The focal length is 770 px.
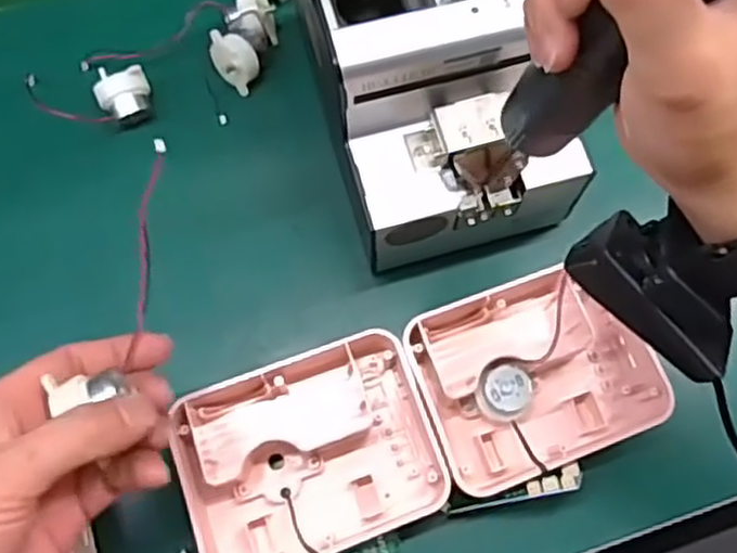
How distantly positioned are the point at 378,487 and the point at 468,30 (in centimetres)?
24.8

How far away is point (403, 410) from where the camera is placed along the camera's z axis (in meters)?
0.45

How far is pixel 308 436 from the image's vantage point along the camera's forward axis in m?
0.51

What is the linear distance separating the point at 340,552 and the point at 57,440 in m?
0.17

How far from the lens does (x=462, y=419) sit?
44.3 cm

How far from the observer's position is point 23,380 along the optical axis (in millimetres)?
323

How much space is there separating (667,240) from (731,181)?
1.94 inches

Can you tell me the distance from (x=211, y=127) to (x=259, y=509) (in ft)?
0.78

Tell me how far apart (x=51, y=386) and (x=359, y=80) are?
0.619 feet

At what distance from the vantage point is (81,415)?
0.30 m

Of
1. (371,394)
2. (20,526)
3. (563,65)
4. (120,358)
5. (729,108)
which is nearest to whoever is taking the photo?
(729,108)

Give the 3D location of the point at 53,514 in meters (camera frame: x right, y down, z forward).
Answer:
(-0.125, 0.095, 0.325)

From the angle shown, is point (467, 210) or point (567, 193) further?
point (567, 193)

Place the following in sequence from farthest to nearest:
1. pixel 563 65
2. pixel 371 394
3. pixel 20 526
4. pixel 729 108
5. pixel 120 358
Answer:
pixel 371 394, pixel 120 358, pixel 20 526, pixel 563 65, pixel 729 108

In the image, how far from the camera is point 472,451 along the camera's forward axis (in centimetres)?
44.0

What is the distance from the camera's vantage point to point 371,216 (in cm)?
39.8

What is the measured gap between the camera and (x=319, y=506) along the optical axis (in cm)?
42.9

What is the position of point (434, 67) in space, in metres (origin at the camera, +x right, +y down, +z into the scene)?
(0.032, -0.101, 0.363)

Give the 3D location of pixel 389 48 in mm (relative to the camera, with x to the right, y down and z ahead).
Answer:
(11, -108, 355)

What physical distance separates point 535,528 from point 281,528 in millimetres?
142

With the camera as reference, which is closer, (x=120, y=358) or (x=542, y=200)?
(x=120, y=358)

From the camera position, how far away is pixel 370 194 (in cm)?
40.2

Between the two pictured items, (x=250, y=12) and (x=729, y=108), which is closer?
(x=729, y=108)
